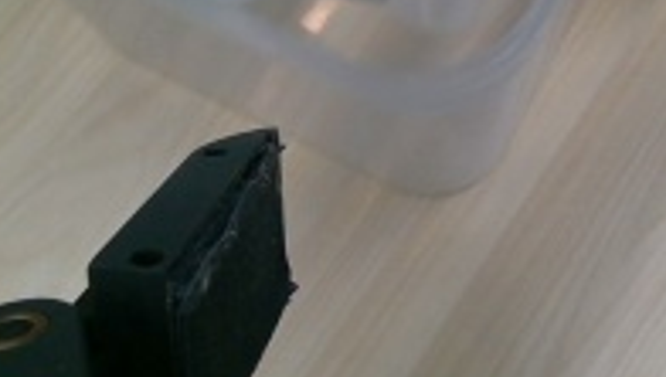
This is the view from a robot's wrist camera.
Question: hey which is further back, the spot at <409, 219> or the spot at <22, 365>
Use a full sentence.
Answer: Of the two, the spot at <409, 219> and the spot at <22, 365>, the farther is the spot at <409, 219>.

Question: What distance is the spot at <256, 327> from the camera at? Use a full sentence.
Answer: Looking through the camera, the spot at <256, 327> is about 9.5cm away.

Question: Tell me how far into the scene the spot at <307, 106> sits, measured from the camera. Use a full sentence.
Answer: In this image, the depth of the spot at <307, 106> is roughly 26.1cm.

